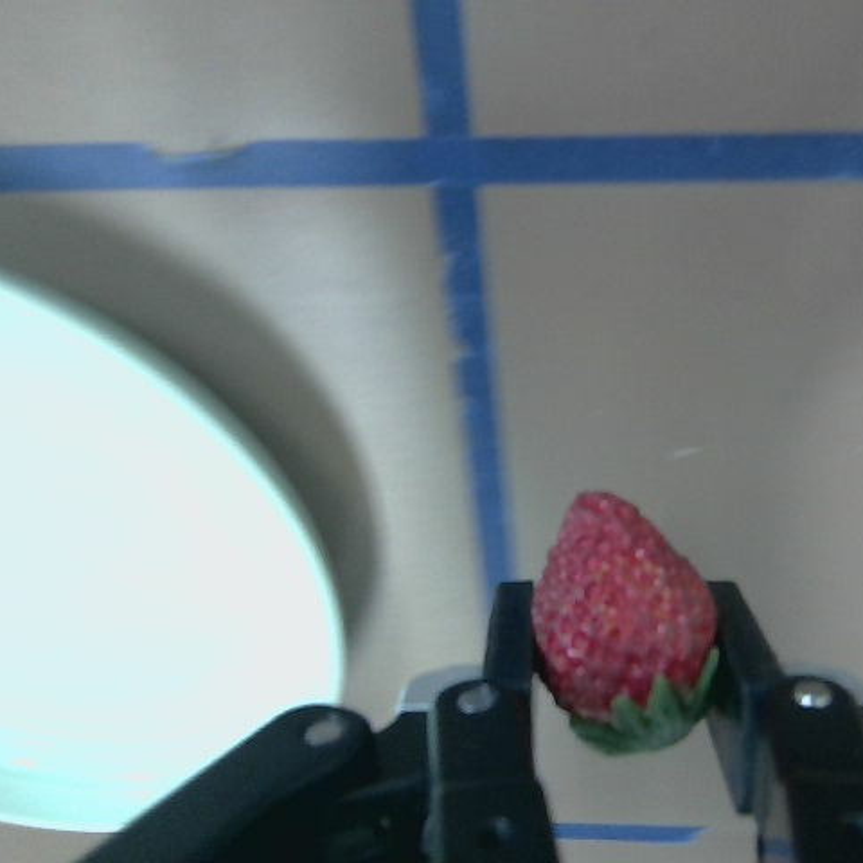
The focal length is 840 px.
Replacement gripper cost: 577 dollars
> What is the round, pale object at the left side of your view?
A plate or shallow bowl
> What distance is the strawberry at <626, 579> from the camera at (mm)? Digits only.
126
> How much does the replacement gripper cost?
577 dollars
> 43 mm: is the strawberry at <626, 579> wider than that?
Nope.
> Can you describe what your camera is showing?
My black gripper is holding a red strawberry with green leaves above a grayish surface marked with blue tape lines, with a pale round dish on the left.
